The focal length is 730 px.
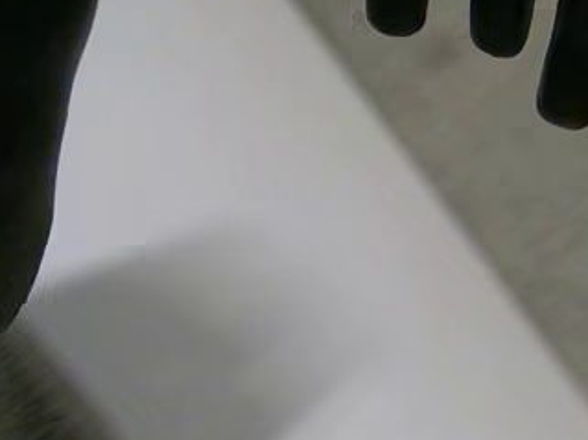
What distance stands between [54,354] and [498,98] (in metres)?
0.409

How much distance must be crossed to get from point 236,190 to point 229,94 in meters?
0.079

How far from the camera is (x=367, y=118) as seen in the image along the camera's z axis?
56.4 cm

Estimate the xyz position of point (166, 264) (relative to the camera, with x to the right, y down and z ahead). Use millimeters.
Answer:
(-50, 18, 299)

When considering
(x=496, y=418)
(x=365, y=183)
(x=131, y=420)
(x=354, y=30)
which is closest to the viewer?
(x=131, y=420)

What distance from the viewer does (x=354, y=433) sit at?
0.318 m

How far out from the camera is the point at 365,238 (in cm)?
43.8

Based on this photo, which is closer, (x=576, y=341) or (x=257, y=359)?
(x=257, y=359)

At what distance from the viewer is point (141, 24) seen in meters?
0.398

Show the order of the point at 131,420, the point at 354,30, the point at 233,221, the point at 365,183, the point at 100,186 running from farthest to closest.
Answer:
the point at 354,30 → the point at 365,183 → the point at 233,221 → the point at 100,186 → the point at 131,420

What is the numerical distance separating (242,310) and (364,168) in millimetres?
212

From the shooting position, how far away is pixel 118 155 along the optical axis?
0.319 metres

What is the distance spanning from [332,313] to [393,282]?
3.15 inches

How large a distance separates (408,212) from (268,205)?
16.2 cm

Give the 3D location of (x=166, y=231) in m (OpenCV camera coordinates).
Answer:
(-0.052, 0.005, 0.312)

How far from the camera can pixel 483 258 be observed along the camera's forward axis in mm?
572

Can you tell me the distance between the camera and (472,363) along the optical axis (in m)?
0.444

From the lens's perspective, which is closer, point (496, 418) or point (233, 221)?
point (233, 221)

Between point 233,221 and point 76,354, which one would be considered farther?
point 233,221

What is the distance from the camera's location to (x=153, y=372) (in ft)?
0.849

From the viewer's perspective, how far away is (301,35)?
0.565m

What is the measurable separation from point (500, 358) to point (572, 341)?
105 millimetres

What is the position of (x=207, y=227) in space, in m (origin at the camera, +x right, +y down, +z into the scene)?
(-0.038, 0.004, 0.333)
